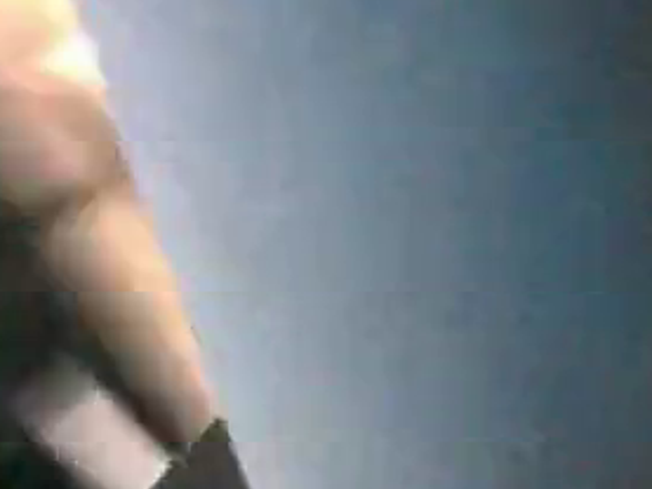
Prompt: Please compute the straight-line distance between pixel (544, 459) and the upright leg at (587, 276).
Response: roughly 1.2cm

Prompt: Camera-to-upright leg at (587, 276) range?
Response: About 4.2cm.

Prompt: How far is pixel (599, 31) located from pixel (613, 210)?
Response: About 0.8cm, straight-line.

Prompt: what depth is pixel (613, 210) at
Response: 4.1cm or so.

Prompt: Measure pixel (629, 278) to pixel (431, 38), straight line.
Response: They're about 1.4cm apart.

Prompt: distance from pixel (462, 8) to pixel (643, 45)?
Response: Estimated: 0.7cm.

